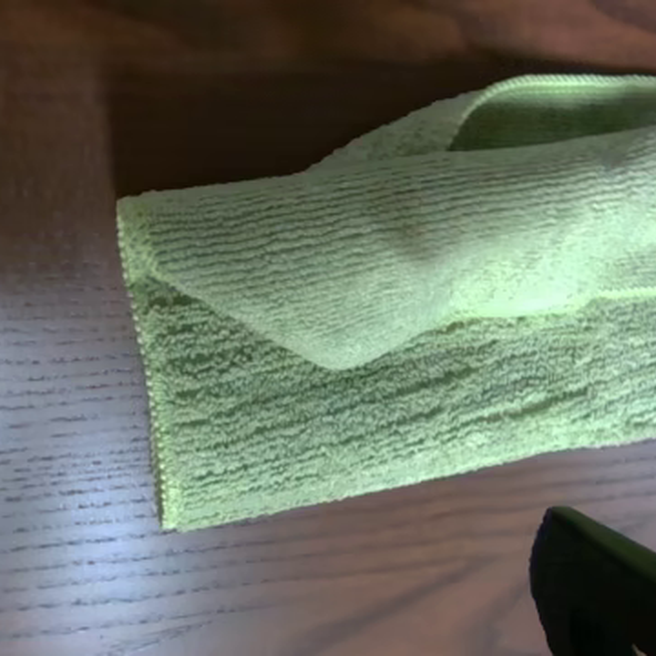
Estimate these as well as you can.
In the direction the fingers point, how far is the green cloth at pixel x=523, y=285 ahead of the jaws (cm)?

Close to 8.9 cm.

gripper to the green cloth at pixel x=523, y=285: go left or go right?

Right!

